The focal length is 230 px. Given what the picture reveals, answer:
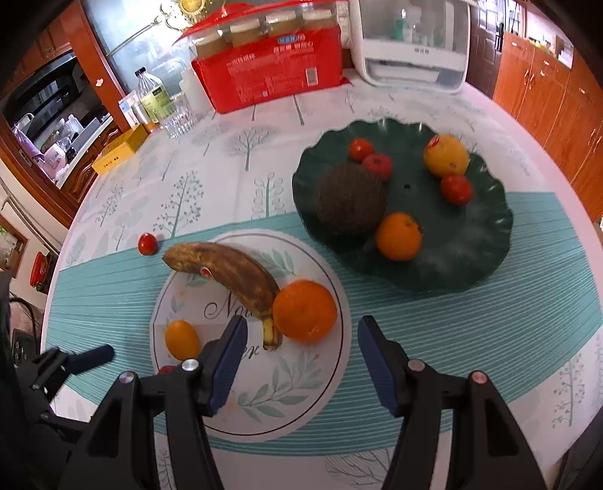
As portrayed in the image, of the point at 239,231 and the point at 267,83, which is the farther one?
the point at 267,83

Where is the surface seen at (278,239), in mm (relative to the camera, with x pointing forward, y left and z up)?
(227, 24, 20)

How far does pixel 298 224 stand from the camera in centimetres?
23.1

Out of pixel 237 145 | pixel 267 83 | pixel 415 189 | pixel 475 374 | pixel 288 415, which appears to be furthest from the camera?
pixel 267 83

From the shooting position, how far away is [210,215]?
0.260m

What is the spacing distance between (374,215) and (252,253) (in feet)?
0.400

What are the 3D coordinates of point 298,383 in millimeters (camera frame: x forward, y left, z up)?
(162, 3, -97)

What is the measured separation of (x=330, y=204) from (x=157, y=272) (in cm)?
21.3

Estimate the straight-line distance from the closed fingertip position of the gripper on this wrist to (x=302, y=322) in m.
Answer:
0.023

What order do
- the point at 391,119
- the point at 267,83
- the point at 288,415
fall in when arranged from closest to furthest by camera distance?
the point at 288,415
the point at 391,119
the point at 267,83

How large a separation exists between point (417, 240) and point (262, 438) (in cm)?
20.2

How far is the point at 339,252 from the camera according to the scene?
6.98 inches

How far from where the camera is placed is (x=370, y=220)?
0.554 feet

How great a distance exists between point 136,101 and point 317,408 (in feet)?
2.489

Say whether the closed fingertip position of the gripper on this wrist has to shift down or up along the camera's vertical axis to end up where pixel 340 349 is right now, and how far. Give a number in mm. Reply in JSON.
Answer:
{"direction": "down", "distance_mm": 34}

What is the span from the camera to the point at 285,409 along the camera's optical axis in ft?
0.502

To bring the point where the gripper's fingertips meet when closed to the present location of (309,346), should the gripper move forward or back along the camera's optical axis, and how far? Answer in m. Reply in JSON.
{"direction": "forward", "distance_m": 0.045}

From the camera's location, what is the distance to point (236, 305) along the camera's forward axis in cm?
20.1

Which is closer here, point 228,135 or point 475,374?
point 475,374

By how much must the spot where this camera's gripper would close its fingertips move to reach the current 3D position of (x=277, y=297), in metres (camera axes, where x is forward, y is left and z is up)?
(0.037, 0.019, 0.008)

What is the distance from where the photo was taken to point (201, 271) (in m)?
0.197

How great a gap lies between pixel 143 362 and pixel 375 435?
0.233 meters

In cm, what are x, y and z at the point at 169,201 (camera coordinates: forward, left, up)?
(29.3, 19.8, 8.5)

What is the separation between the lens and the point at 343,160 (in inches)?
9.93

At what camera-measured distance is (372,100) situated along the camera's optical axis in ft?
1.120

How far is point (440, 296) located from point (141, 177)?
0.518 metres
